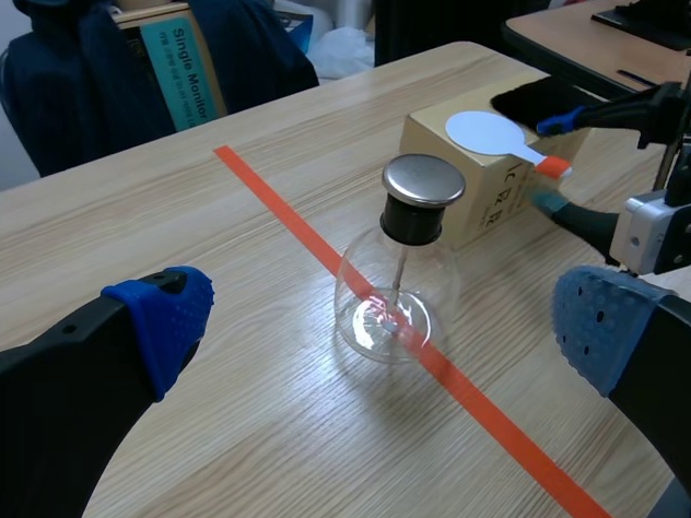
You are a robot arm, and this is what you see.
which of the spot at pixel (337, 420) and the spot at pixel (103, 157) does the camera see from farther away
The spot at pixel (103, 157).
What's the as-the-crow-flies distance from the spot at pixel (297, 160) to the spot at pixel (440, 409)?
About 32.9cm.
What is the distance between the camera and the spot at pixel (358, 322)?
About 31.4cm.
